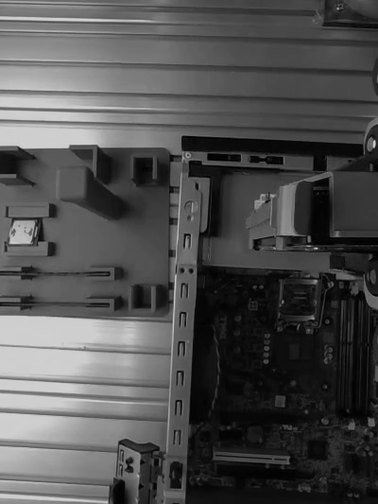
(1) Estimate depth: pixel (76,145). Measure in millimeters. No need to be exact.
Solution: 434 millimeters
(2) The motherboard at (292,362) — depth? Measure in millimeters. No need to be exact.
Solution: 433 millimeters
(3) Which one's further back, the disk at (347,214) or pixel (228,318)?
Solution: pixel (228,318)
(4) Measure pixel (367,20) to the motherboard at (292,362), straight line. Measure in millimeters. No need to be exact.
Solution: 434 millimeters
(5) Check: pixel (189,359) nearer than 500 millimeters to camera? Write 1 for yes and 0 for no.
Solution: 1
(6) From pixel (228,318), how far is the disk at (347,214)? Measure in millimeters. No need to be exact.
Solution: 339 millimeters
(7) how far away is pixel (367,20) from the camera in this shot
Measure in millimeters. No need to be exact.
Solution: 451 millimeters
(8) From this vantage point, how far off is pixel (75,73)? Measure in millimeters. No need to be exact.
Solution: 482 millimeters
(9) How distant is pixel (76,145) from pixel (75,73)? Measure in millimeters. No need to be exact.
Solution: 120 millimeters
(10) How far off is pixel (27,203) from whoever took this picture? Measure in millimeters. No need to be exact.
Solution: 460 millimeters
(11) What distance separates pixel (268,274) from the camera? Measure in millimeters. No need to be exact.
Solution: 435 millimeters
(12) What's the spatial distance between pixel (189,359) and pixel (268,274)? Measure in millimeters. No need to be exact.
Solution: 185 millimeters
